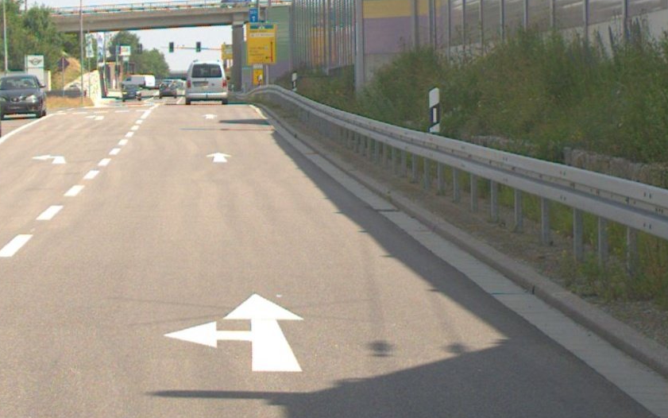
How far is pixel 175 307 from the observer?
17.8 m

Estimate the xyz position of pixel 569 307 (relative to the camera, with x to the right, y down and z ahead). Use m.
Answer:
(1.57, 0.65, 18.23)

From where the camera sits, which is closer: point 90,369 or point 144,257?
point 90,369

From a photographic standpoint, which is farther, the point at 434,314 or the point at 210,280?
the point at 210,280

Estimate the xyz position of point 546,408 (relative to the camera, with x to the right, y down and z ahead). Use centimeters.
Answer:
(98, 91, 1264)

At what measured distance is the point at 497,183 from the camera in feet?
96.5

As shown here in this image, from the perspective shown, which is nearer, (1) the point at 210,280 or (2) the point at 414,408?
(2) the point at 414,408

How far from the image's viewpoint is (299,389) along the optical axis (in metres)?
13.3

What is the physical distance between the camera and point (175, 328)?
16281mm

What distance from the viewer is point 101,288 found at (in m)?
19.2

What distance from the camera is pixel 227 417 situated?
1214 cm

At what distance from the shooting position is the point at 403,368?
46.5 feet

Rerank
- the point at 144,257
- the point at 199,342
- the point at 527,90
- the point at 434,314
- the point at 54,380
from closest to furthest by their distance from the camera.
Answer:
the point at 54,380 < the point at 199,342 < the point at 434,314 < the point at 144,257 < the point at 527,90

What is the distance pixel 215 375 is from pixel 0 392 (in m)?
1.29

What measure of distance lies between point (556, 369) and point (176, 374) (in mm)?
2042

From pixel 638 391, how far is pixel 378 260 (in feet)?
29.9

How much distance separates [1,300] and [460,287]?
3469 mm

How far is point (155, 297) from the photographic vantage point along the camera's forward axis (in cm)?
1849

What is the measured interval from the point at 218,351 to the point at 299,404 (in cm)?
237

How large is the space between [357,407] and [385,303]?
18.5 feet

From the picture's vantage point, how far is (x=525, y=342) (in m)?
15.7

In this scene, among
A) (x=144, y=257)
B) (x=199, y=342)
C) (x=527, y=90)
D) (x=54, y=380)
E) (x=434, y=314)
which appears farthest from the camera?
(x=527, y=90)

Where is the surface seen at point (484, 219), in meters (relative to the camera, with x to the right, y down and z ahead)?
(1.53, 0.10, 27.60)
